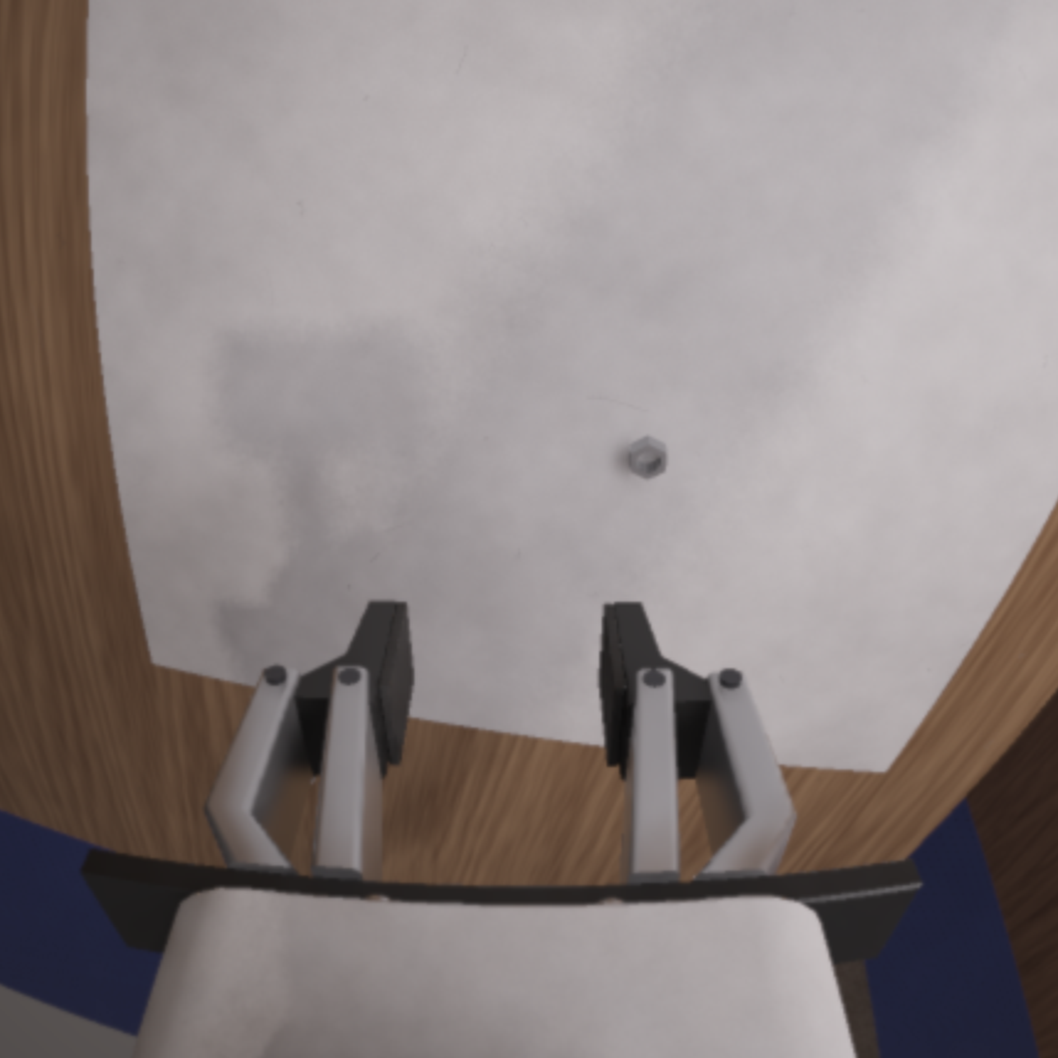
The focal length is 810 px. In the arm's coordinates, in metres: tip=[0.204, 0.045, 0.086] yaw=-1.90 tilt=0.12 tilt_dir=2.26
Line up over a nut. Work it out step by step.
Nut: pixel (639, 450)
Where the gripper would land: (534, 404)
Error right in the picture ≈ 0.037 m
Error up in the picture ≈ -0.013 m
Picture right, in the arm's axes = (cos(yaw), sin(yaw)) = (cos(-1.90), sin(-1.90)) = (-0.323, -0.946)
Picture up, in the arm's axes = (-sin(yaw), cos(yaw)) = (0.946, -0.323)
Move = error right × picture right + error up × picture up = 0.037 × (-0.323, -0.946) + (-0.013) × (0.946, -0.323) = (-0.024, -0.031) m
Goal = tip + move = (0.204, 0.045) + (-0.024, -0.031) = (0.180, 0.014) m
Distance to move = √((-0.024)² + (-0.031)²) = 0.039 m
Lined up already (within 0.02 m)? 0.039 ≥ 0.02, so no
